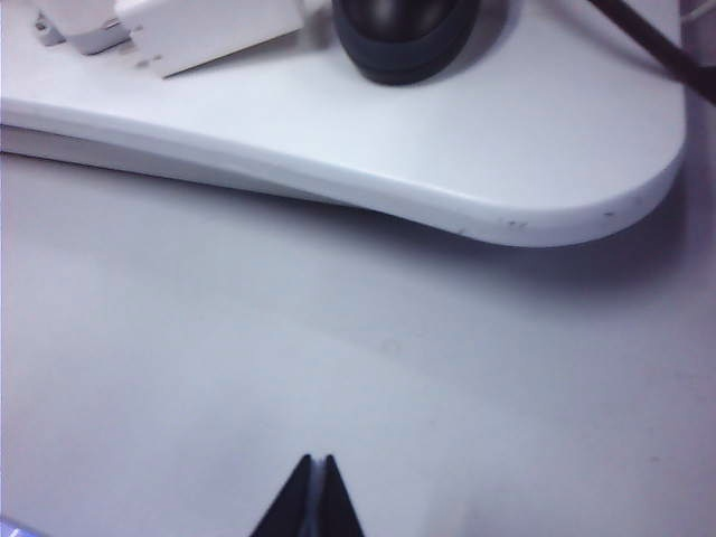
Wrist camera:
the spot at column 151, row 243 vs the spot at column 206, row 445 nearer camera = The spot at column 206, row 445.
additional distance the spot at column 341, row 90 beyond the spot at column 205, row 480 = 1.4 inches.
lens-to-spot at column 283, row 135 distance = 7.3 inches.
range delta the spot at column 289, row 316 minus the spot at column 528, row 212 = 2.0 inches.
